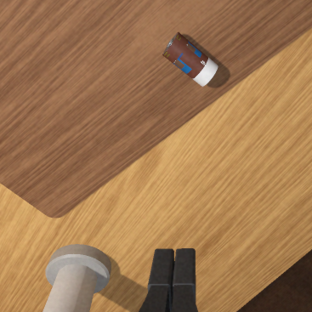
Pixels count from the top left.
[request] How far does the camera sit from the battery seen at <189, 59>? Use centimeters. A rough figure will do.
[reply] About 29 cm
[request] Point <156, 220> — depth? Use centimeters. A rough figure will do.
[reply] About 42 cm
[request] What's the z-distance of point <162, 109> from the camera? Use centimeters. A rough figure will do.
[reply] About 34 cm
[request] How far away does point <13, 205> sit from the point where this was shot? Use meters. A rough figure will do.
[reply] About 0.41 m
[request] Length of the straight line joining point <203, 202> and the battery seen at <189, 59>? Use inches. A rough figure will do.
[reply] About 8 in
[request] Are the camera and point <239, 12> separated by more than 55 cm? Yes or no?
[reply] No
